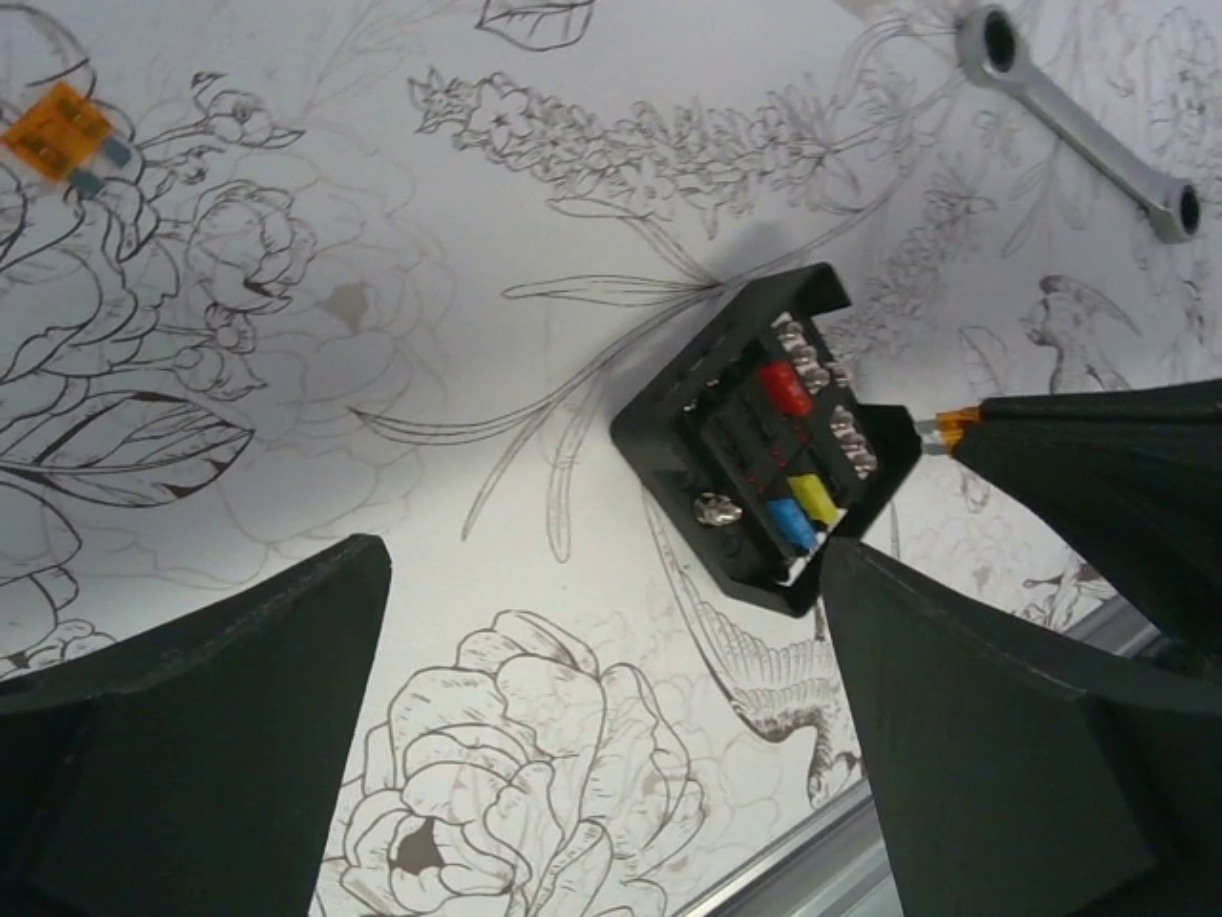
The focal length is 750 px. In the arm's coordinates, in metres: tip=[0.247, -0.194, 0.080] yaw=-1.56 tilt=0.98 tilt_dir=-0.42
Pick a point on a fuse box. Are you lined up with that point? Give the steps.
Fuse box: at (764, 444)
Spot straight below the gripper: (449, 519)
Offset right in the picture ≈ 0.098 m
Offset up in the picture ≈ 0.021 m
Picture right, in the arm's axes = (cos(yaw), sin(yaw)) = (cos(-1.56), sin(-1.56)) = (0.011, -1.000)
Picture up, in the arm's axes = (-sin(yaw), cos(yaw)) = (1.000, 0.011)
Move = offset right · picture right + offset up · picture up = 0.098 · (0.011, -1.000) + 0.021 · (1.000, 0.011) = (0.022, -0.098) m
Target = tip + move = (0.247, -0.194) + (0.022, -0.098) = (0.269, -0.292) m
Length of the move = √(0.022² + (-0.098)²) = 0.100 m
Lined up (within 0.02 m)? 0.100 ≥ 0.02, so no
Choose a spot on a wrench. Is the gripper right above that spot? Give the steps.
Wrench: at (1081, 117)
Spot straight below the gripper: (449, 519)
Offset right in the picture ≈ 0.329 m
Offset up in the picture ≈ 0.186 m
Picture right, in the arm's axes = (cos(yaw), sin(yaw)) = (cos(-1.56), sin(-1.56)) = (0.011, -1.000)
Picture up, in the arm's axes = (-sin(yaw), cos(yaw)) = (1.000, 0.011)
Move = offset right · picture right + offset up · picture up = 0.329 · (0.011, -1.000) + 0.186 · (1.000, 0.011) = (0.190, -0.327) m
Target = tip + move = (0.247, -0.194) + (0.190, -0.327) = (0.437, -0.521) m
Length of the move = √(0.190² + (-0.327)²) = 0.378 m
Lined up (within 0.02 m)? 0.378 ≥ 0.02, so no
